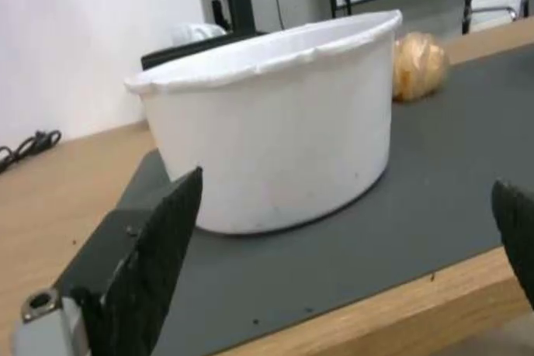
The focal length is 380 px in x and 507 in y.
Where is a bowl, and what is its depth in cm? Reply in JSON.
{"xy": [278, 130], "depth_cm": 23.7}
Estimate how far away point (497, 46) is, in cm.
66.7
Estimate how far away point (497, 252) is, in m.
0.216
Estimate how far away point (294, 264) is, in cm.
24.4
